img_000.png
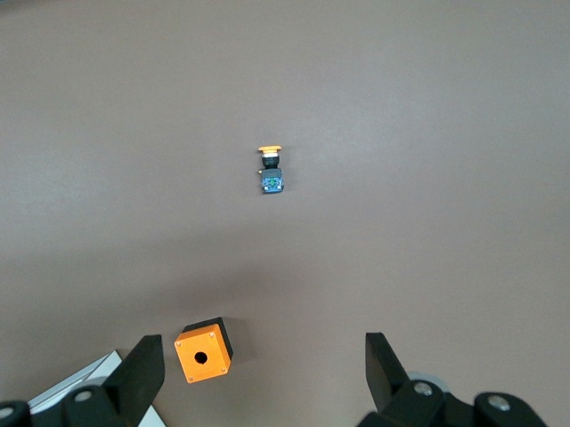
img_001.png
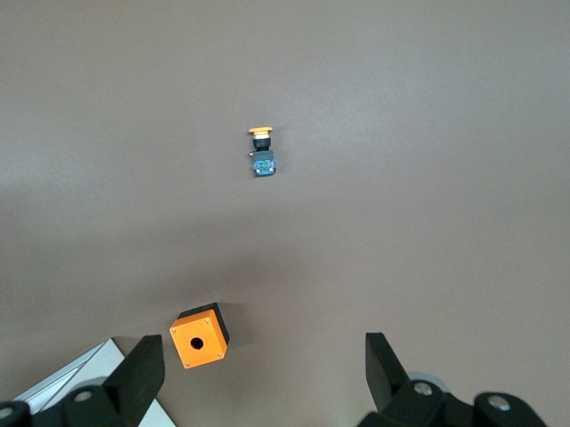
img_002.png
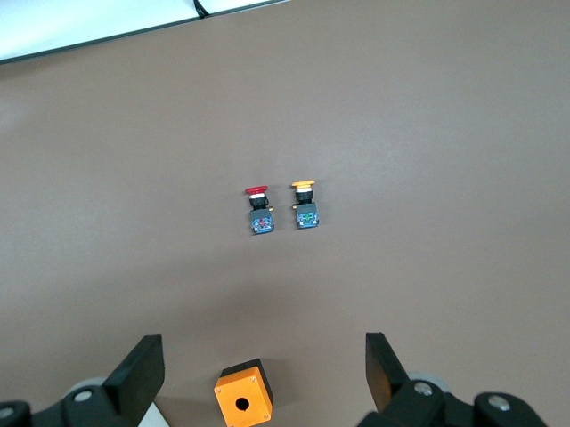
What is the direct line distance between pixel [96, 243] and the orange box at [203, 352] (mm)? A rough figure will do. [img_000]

~275 mm

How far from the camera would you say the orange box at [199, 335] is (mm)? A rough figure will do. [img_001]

~571 mm

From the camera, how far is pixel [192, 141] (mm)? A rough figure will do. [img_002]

~595 mm

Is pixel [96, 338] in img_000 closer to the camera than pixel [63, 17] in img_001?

no

